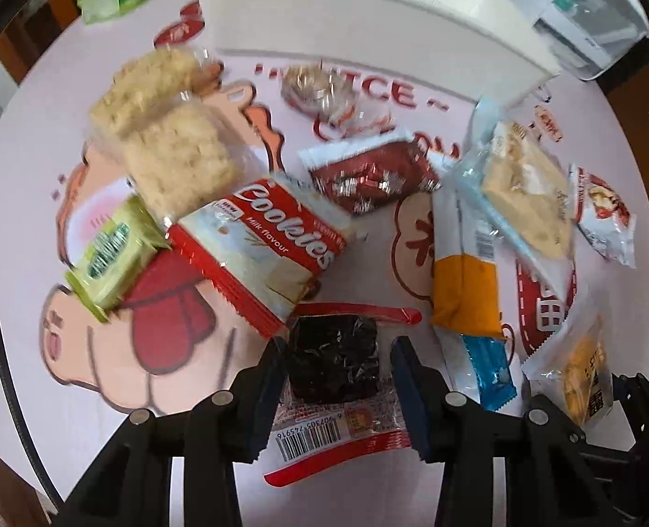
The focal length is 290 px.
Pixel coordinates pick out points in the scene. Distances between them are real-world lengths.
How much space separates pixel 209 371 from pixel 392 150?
0.561ft

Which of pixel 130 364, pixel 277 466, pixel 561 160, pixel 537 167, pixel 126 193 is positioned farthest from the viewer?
pixel 561 160

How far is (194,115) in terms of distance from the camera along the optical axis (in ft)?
0.474

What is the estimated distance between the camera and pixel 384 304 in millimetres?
165

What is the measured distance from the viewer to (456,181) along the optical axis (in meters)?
0.161

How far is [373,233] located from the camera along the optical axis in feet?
0.569

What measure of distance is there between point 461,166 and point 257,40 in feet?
0.621

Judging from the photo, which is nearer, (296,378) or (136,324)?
(296,378)

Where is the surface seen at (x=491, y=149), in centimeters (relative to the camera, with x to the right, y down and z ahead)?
(11.9, -8.3, 16.8)

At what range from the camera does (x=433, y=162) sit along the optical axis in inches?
7.19

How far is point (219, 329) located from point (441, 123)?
0.737ft

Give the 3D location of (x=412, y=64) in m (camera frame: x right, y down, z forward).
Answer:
(0.072, -0.168, 0.191)

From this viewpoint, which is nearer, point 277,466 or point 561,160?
point 277,466

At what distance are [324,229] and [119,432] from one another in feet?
0.384

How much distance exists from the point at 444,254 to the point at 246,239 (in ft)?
0.360

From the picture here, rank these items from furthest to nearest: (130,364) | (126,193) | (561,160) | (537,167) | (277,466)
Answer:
1. (561,160)
2. (537,167)
3. (126,193)
4. (130,364)
5. (277,466)

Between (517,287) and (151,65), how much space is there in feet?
1.063

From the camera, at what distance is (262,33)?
17.1cm

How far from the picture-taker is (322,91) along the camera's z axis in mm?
160

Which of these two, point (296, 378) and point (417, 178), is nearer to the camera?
point (296, 378)

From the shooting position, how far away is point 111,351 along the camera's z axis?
5.32 inches

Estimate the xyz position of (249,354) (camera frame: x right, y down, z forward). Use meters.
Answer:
(-0.041, 0.050, 0.149)

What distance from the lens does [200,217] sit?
11.8 cm
